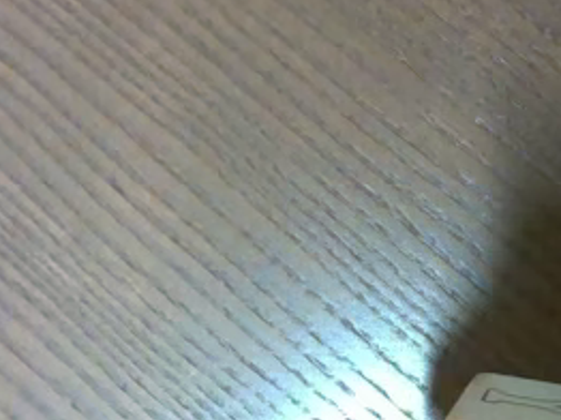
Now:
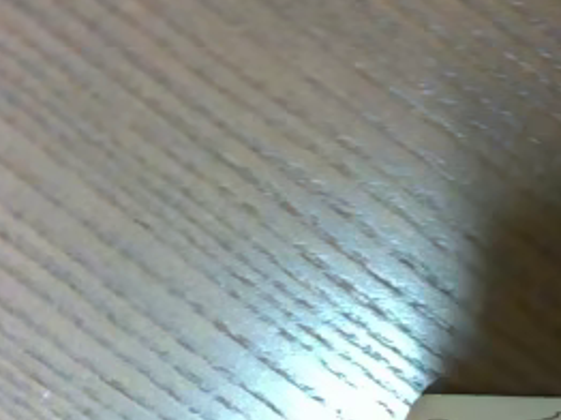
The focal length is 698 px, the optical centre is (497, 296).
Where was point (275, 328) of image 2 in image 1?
[392, 328]
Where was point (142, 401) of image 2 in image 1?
[274, 382]
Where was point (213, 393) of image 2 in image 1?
[334, 378]
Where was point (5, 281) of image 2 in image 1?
[171, 277]
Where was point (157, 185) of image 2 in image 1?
[306, 206]
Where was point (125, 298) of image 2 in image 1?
[270, 296]
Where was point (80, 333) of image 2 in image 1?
[229, 322]
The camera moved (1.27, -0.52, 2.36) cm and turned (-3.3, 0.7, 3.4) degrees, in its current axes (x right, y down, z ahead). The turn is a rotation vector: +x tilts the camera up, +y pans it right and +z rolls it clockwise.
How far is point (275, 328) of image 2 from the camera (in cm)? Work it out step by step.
Match in image 1: (392, 328)
Lens distortion: small
With the camera's turn undone = (392, 328) rotated by (3.3, -0.7, -3.4) degrees = (384, 294)
Parallax in x = 384 − 275 = 109 px
Pixels from centre = 384 − 497 = -113 px
Depth = (focal length × move right − pixels from centre × move ahead) ÷ parallax = (698 × 1.27 − (-113) × 2.36) ÷ 109 = (886.46 − (-266.68)) ÷ 109 = 1153.14 ÷ 109 = 10.6 cm
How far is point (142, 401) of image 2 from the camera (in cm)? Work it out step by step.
Match in image 1: (274, 382)
Lens distortion: small
With the camera's turn undone = (274, 382) rotated by (3.3, -0.7, -3.4) degrees = (270, 355)
Parallax in x = 270 − 142 = 128 px
Pixels from centre = 270 − 497 = -227 px
Depth = (focal length × move right − pixels from centre × move ahead) ÷ parallax = (698 × 1.27 − (-227) × 2.36) ÷ 128 = (886.46 − (-535.72)) ÷ 128 = 1422.18 ÷ 128 = 11.1 cm
